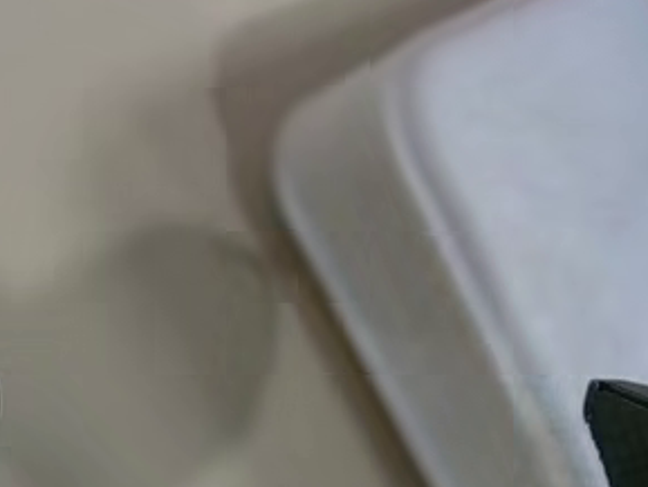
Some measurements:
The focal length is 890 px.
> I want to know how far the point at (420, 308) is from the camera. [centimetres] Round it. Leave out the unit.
13
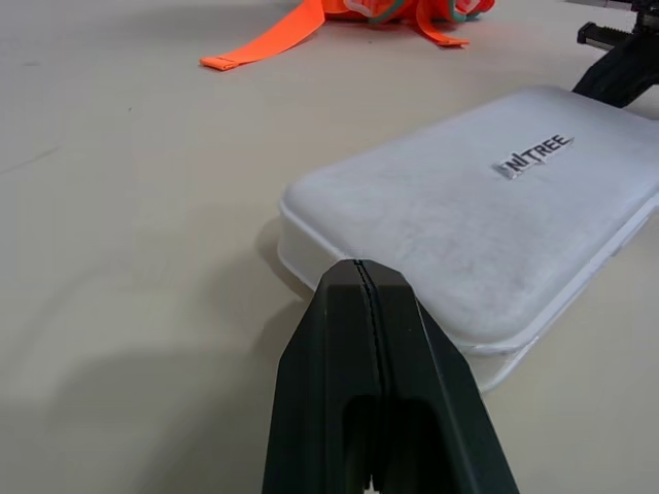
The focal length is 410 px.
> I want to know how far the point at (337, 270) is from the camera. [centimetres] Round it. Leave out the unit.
8
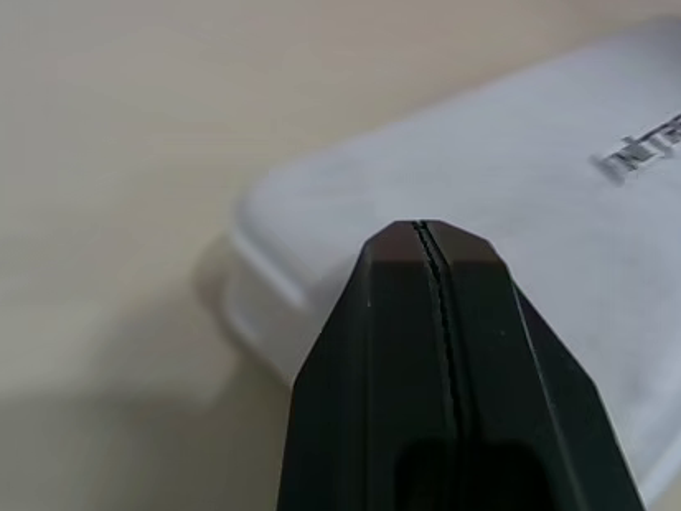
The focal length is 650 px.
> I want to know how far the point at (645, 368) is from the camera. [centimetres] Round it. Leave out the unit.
10
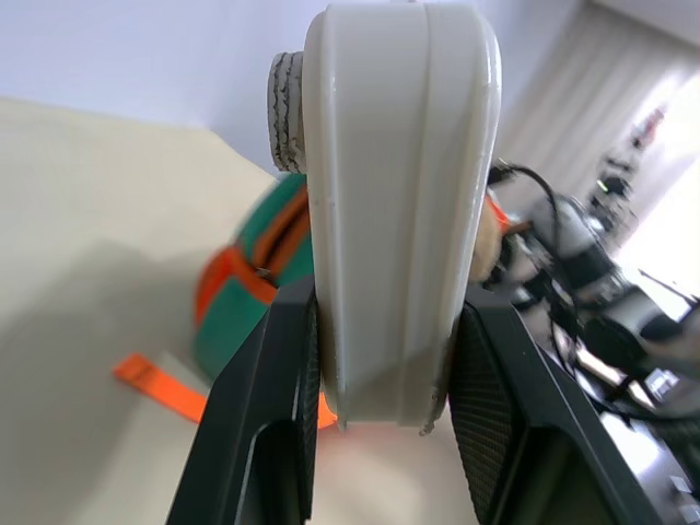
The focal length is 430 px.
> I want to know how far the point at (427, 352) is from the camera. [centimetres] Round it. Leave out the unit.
8
